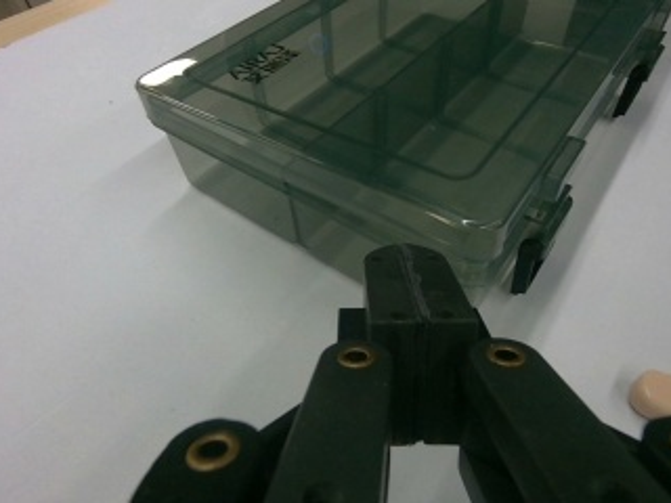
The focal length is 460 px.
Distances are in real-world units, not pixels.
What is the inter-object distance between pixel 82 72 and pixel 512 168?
0.767 feet

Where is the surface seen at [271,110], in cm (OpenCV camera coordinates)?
(-2.9, -6.6, 21.4)

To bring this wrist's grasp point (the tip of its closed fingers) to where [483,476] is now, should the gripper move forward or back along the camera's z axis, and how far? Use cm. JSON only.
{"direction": "back", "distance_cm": 4.4}

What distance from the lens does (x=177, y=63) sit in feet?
0.554

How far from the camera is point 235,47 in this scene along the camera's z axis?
183 mm

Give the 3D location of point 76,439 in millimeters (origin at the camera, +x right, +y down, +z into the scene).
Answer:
(-71, 52, 130)

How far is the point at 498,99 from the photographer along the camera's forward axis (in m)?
0.217

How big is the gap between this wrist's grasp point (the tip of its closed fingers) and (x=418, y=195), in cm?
7.4

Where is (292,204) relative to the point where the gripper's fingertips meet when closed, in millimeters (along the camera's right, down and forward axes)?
(-31, -23, 34)

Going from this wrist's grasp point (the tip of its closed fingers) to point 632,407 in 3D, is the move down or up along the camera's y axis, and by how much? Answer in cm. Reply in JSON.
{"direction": "down", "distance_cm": 3.7}

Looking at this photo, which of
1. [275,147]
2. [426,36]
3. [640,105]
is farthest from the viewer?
[426,36]

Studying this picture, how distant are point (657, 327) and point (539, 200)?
0.199 feet

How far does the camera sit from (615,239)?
6.37 inches

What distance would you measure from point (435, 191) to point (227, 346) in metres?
0.098

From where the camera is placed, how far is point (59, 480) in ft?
0.404

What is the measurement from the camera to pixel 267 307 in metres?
0.154

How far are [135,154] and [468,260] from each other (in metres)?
0.170

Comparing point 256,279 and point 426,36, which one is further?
point 426,36

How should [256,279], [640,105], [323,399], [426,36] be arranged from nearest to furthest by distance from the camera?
[323,399] → [256,279] → [640,105] → [426,36]

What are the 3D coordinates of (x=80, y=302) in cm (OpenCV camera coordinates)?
(-8.6, 1.7, 15.9)

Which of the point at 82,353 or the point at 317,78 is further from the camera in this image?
the point at 317,78

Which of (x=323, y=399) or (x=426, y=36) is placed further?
(x=426, y=36)

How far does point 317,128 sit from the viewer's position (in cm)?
21.0

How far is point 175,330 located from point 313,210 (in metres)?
0.060

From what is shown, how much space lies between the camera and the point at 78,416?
13.4 centimetres

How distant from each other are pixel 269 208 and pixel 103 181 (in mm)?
86

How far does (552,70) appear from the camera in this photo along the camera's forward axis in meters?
0.230
